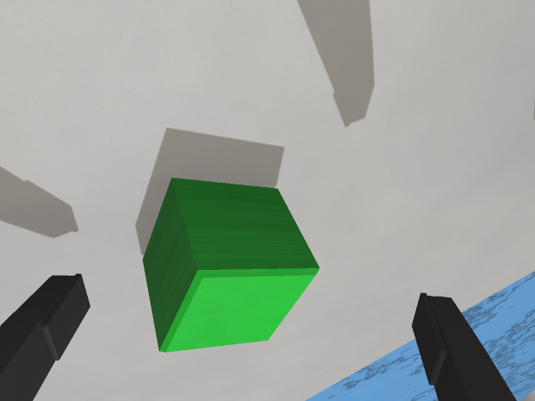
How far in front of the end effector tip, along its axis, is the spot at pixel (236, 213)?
Approximately 20 mm.
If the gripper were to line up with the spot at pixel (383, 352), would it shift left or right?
Right.
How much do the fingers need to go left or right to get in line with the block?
Left by 6 mm.
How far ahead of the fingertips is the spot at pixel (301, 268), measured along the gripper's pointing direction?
Approximately 7 mm.
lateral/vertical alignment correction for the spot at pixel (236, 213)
Left by 5 mm; up by 17 mm.
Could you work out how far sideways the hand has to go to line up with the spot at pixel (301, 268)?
Right by 15 mm.
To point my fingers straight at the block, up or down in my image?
Up.
